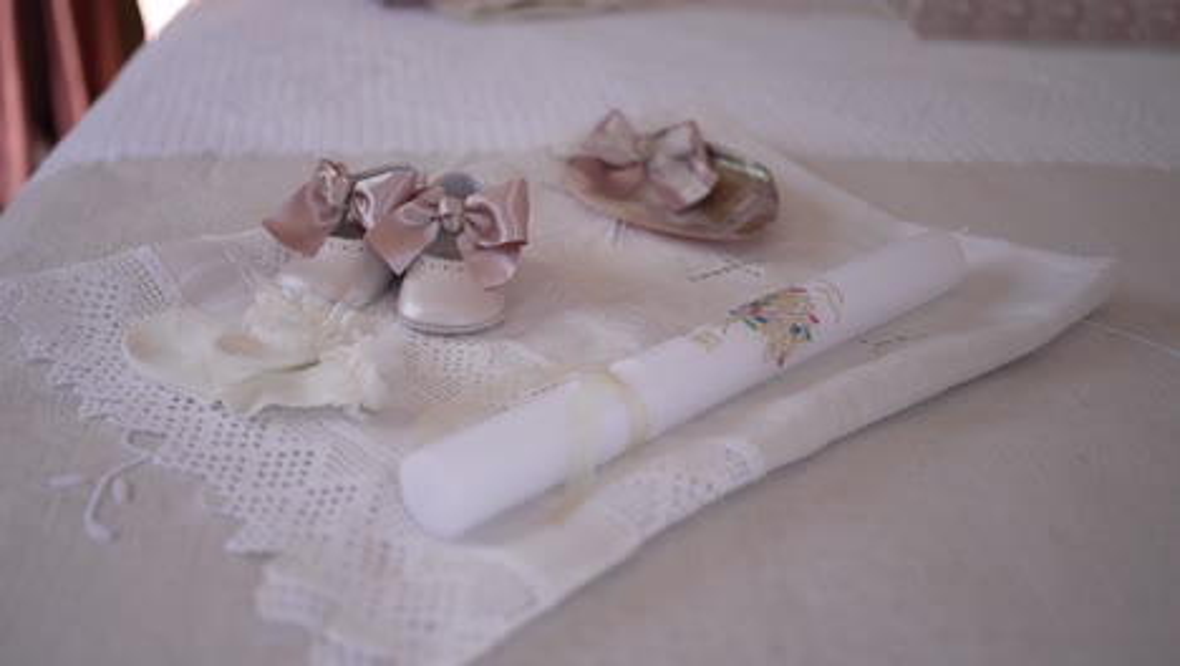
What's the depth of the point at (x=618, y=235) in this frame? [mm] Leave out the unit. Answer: 753
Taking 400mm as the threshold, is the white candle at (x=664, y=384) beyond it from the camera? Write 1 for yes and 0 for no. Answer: 1
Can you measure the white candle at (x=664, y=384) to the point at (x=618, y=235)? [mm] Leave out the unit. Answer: 204
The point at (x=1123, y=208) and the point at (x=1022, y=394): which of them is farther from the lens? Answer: point at (x=1123, y=208)
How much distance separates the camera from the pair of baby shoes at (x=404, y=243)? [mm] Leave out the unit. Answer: 642
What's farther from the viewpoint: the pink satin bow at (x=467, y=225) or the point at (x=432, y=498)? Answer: pink satin bow at (x=467, y=225)
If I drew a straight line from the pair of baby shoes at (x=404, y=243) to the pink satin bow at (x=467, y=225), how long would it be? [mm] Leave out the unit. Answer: 33
